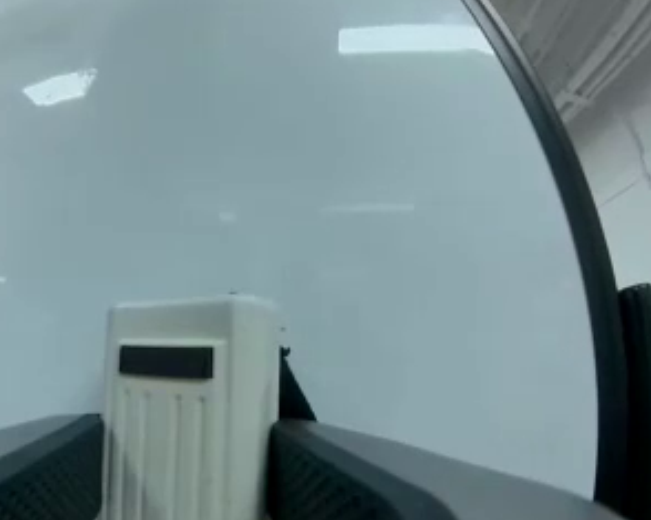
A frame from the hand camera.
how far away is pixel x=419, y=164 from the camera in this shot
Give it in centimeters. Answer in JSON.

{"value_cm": 19.4}

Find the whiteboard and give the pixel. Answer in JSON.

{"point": [251, 136]}

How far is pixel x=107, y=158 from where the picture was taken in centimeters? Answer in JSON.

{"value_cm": 16.2}

